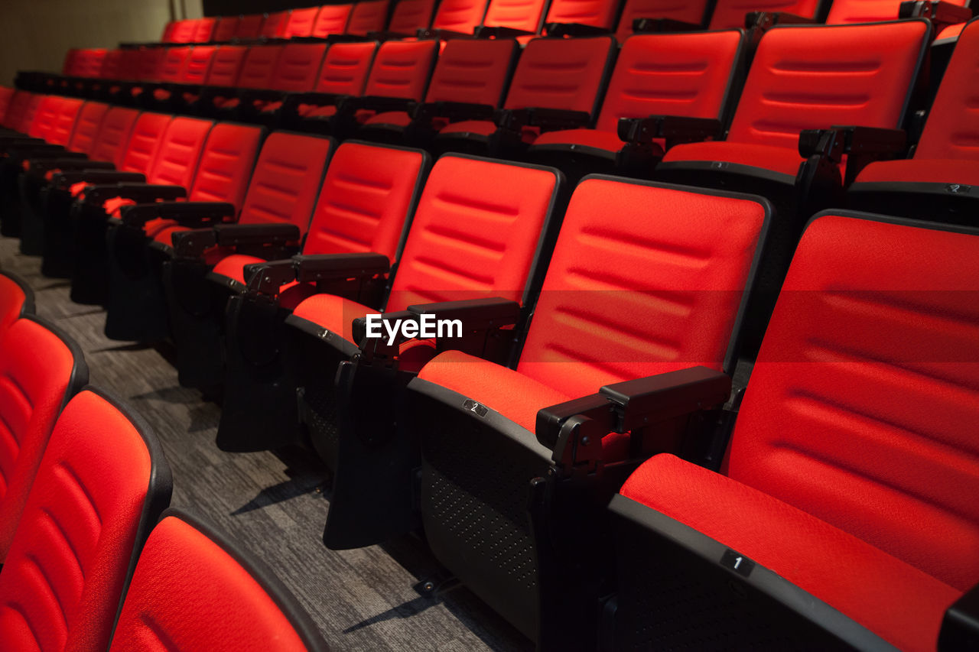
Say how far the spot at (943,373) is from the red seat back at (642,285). roughly 2.0 feet
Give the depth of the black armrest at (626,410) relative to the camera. roughly 4.4 feet
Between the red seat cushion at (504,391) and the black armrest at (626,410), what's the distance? roughly 0.9 feet
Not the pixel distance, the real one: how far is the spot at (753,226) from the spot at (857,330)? roughly 1.0 feet
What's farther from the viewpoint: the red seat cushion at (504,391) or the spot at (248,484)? the spot at (248,484)
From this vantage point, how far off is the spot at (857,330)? roughly 4.6 feet
